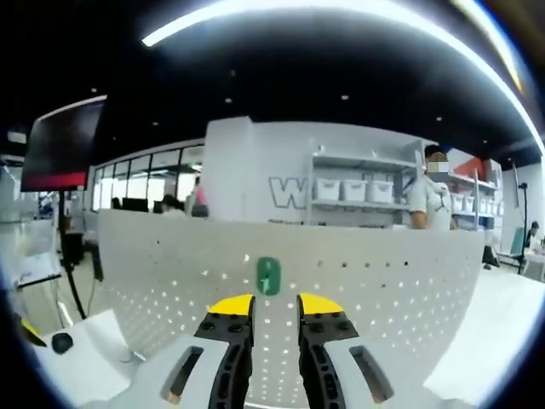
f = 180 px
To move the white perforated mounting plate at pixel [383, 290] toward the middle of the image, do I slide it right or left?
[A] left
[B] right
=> [A] left
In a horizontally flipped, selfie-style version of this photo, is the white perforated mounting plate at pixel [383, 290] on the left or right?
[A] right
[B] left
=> [B] left
